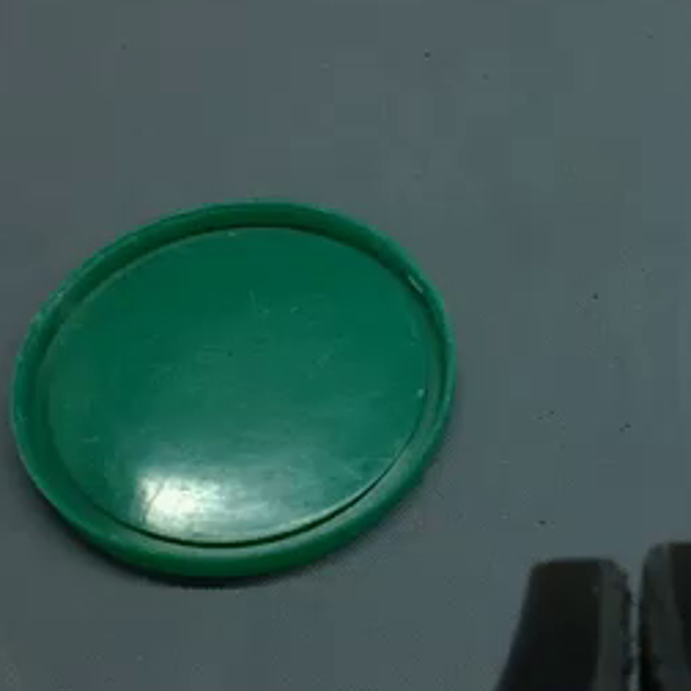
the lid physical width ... 9 cm
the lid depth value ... 33 cm
